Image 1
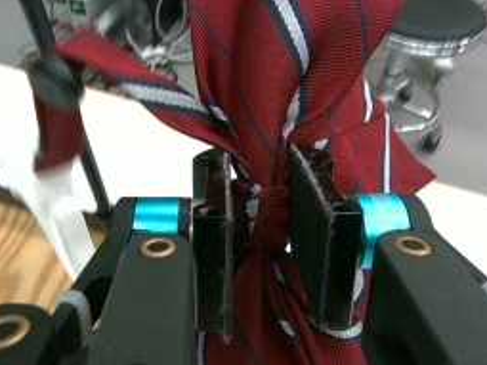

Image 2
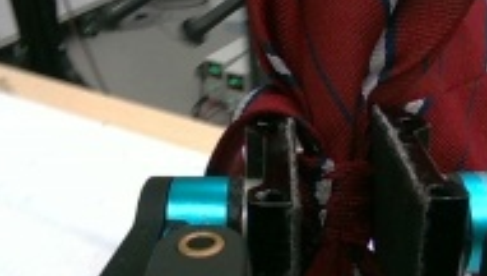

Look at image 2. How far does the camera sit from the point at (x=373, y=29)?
around 9.5 centimetres
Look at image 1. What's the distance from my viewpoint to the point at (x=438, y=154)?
around 128.5 centimetres
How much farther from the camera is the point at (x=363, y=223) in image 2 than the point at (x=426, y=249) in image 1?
3.2 centimetres
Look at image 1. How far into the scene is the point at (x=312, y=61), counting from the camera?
around 9.8 centimetres
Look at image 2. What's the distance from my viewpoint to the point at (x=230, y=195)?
around 8.5 centimetres
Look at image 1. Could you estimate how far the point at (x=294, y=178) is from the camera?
around 9.7 centimetres
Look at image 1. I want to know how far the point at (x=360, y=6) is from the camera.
around 9.5 centimetres
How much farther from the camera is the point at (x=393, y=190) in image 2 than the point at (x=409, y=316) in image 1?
2.6 centimetres
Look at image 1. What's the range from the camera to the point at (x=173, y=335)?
around 5.1 centimetres
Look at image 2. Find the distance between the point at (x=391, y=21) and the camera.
around 9.9 centimetres
